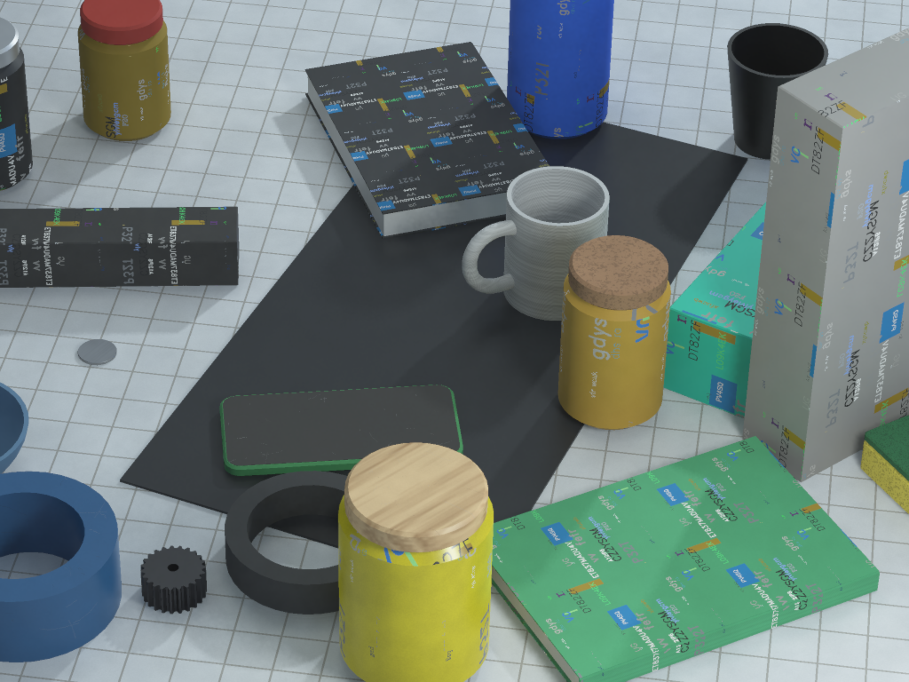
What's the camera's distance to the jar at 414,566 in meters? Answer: 1.67 m
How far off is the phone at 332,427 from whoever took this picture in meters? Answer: 1.91 m
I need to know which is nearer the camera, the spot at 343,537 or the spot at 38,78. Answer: the spot at 343,537
